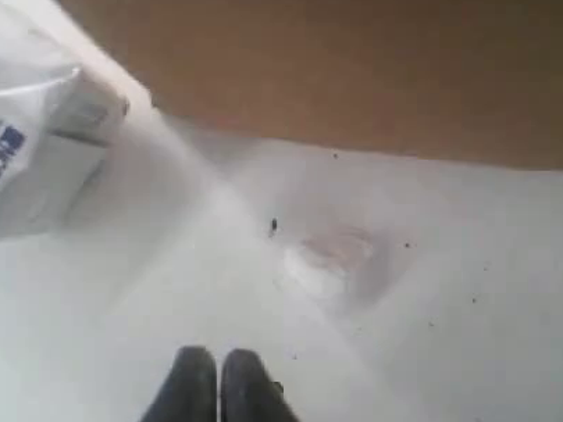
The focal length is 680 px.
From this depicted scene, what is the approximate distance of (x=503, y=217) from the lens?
18.0 centimetres

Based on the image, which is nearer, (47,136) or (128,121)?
(47,136)

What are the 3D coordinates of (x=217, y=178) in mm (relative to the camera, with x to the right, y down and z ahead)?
(-17, -9, 180)

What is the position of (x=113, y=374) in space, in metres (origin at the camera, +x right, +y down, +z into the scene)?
(-0.044, 0.043, 0.178)

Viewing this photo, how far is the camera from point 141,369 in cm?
17.8

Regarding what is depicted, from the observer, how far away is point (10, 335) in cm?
17.8

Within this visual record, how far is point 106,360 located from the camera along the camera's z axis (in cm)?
17.8

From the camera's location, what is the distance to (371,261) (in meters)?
0.180

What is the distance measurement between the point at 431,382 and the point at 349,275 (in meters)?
0.034

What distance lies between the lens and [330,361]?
178 mm

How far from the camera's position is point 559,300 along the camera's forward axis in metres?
0.179

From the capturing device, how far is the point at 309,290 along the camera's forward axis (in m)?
0.179

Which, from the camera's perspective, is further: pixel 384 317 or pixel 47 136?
pixel 384 317

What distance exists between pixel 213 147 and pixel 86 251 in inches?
1.73

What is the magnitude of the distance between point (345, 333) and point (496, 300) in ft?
0.127

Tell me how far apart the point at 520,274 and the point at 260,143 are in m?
0.073

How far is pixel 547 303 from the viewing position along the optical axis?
179 millimetres

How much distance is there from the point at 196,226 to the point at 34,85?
0.200ft

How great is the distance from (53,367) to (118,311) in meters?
0.023

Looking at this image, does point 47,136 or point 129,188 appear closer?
point 47,136

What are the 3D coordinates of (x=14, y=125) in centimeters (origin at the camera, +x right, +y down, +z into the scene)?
(-5.3, -1.7, 13.3)
